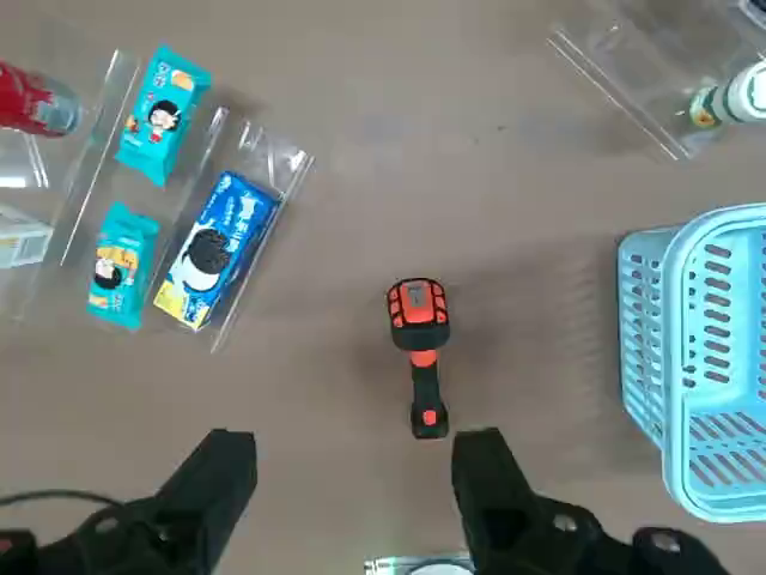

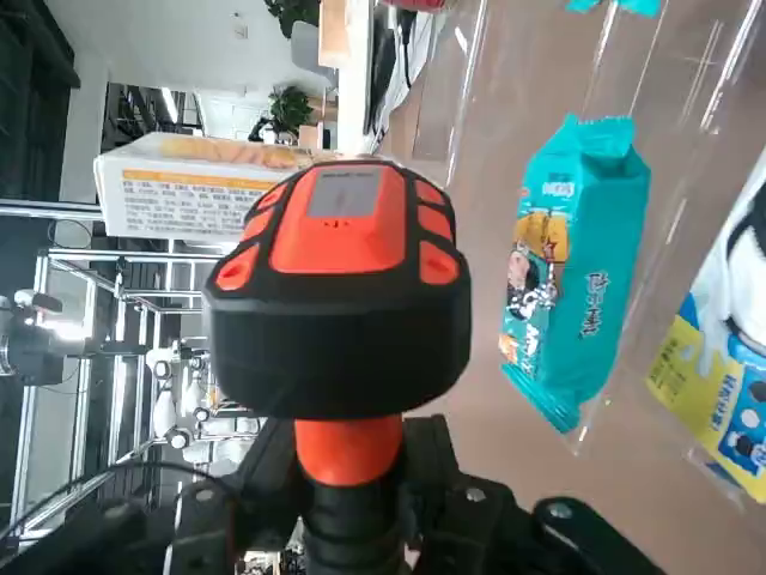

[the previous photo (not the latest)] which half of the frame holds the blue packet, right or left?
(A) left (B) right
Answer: (A) left
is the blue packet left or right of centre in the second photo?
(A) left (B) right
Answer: (B) right
